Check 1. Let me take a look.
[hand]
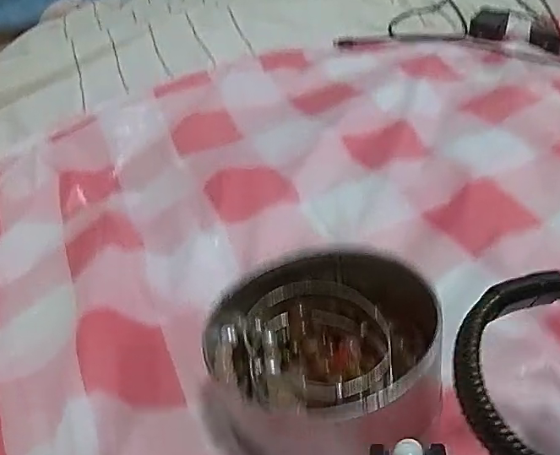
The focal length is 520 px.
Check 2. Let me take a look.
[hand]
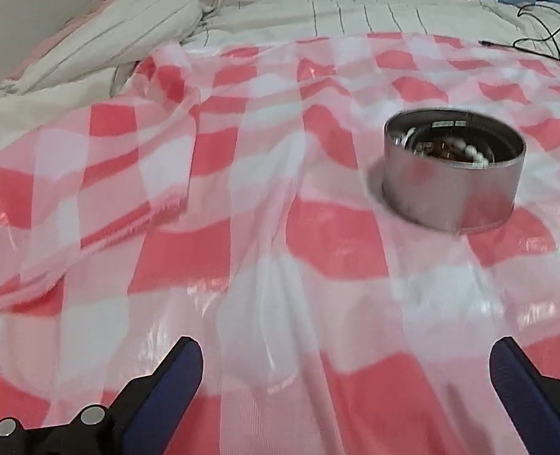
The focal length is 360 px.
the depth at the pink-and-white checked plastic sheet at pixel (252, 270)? 17.1cm
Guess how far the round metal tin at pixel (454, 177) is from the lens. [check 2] 18.1cm
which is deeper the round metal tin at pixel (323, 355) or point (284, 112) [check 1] point (284, 112)
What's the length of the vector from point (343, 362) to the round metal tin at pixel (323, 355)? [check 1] 1.0cm
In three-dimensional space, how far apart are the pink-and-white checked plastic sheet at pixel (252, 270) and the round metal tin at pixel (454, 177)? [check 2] 12.1cm
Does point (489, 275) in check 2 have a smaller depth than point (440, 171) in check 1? yes
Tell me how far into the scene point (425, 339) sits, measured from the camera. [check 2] 14.4cm
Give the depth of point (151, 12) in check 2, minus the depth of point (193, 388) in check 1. 35.1cm
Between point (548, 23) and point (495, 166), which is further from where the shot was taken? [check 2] point (548, 23)
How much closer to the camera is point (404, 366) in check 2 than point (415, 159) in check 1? 22.3cm
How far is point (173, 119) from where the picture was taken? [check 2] 31.6cm
